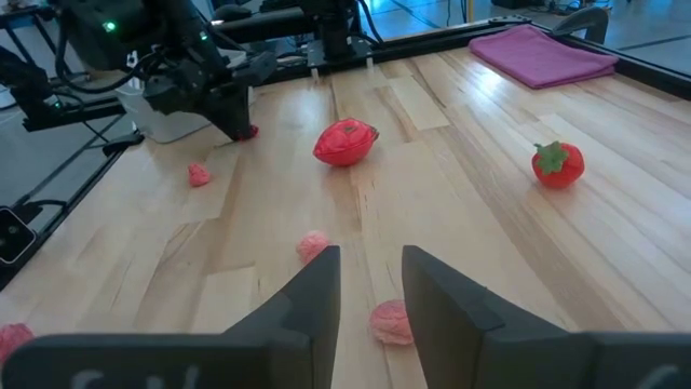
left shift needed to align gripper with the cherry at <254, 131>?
yep
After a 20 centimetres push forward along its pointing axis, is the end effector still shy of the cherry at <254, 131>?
yep
